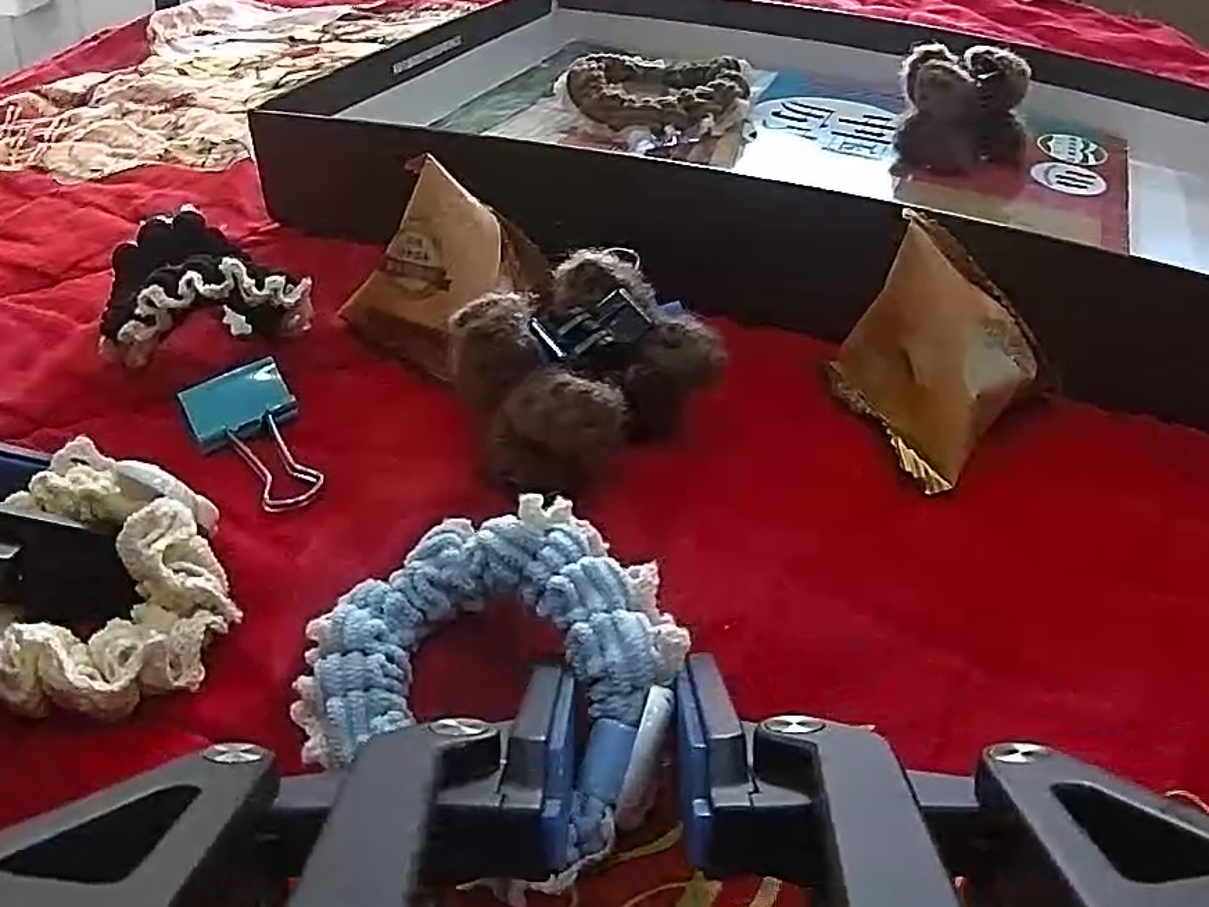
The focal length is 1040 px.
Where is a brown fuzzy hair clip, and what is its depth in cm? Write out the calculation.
Location: (552, 418)
Edges: (474, 421), (692, 317)
Size in the image = √((692 - 474)² + (421 - 317)²) = 242 px
Actual size ≈ 5.2 cm
Distance from the camera = focal length × actual size / size in the image = 1040 × 5.2 / 242 = 22.3 cm
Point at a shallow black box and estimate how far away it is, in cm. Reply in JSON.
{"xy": [1191, 323], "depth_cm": 22.4}
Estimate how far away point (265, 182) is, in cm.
32.5
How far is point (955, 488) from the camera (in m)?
0.218
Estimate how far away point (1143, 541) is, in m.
0.202
